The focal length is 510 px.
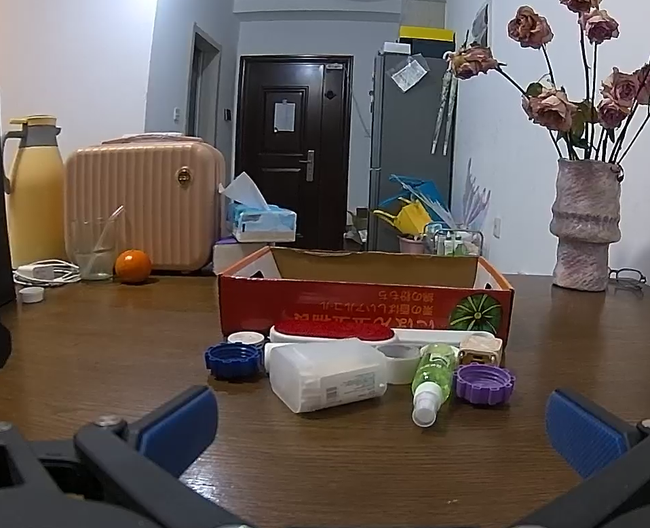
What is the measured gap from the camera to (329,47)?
4.78m

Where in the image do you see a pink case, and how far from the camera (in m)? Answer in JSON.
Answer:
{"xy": [145, 204], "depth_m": 0.850}

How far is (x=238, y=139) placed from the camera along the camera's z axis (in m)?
5.00

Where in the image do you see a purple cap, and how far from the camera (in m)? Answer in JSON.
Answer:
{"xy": [484, 385], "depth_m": 0.387}

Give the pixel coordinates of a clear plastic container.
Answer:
(328, 383)

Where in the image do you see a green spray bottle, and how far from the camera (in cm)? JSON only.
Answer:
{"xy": [431, 380], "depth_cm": 38.7}

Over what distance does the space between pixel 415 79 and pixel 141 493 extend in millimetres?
3421

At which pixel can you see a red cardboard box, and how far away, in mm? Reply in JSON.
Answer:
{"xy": [366, 309], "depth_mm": 529}

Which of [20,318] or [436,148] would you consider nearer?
[20,318]

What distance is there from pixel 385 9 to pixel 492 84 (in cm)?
271.3

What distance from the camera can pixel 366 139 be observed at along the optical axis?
4.92 meters

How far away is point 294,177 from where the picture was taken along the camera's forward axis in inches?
198.14

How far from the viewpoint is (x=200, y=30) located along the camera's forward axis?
3.67m

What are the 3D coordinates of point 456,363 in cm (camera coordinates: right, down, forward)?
(11.8, 9.0, 44.0)

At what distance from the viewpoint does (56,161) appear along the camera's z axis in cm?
90.3

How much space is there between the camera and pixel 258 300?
1.786 ft

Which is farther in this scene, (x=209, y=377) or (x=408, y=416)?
(x=209, y=377)

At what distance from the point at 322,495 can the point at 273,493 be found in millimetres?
30

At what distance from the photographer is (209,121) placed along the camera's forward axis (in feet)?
14.21

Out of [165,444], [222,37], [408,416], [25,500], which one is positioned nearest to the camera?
[25,500]

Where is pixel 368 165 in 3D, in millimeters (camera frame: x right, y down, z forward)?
(417, -983, 4948)

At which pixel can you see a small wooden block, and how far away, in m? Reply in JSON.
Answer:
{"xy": [481, 348], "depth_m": 0.446}

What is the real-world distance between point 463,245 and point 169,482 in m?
2.27
